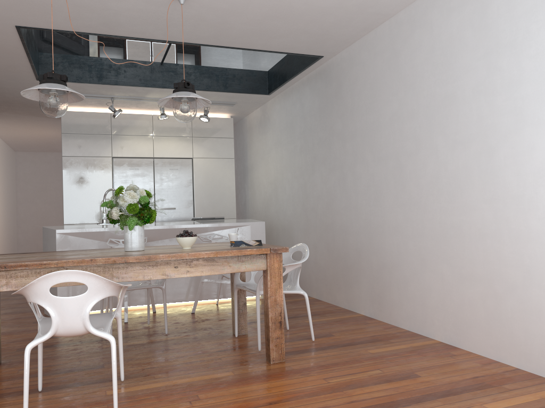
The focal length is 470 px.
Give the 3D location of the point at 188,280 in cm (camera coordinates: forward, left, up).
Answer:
(500, 89, -81)

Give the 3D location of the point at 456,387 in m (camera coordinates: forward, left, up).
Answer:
(2.48, -0.97, -0.97)

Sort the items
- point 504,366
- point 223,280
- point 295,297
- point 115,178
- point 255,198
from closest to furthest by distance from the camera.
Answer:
1. point 504,366
2. point 223,280
3. point 295,297
4. point 115,178
5. point 255,198

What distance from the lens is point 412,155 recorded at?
11.8 feet

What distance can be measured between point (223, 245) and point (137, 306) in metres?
1.98

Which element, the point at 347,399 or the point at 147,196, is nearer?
the point at 347,399

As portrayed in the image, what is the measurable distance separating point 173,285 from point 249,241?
1.97 metres

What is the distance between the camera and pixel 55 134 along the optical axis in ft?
27.4

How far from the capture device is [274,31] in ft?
13.2

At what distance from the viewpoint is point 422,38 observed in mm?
3467

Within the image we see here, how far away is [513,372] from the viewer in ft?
8.81

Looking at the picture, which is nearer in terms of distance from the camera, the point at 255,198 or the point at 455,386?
the point at 455,386

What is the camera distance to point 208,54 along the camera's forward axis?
542 cm

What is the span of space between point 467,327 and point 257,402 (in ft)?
5.11

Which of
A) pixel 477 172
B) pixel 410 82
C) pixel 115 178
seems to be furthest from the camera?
pixel 115 178

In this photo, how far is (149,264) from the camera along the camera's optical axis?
275cm

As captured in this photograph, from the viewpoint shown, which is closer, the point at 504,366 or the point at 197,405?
the point at 197,405

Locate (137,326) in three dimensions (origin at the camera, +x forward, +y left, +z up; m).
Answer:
(4.14, 1.19, -1.08)

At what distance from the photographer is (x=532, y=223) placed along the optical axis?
2.63 m

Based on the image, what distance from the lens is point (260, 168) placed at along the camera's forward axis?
22.4ft

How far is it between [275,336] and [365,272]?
1520 mm

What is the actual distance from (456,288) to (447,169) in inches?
32.1

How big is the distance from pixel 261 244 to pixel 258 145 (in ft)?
12.6
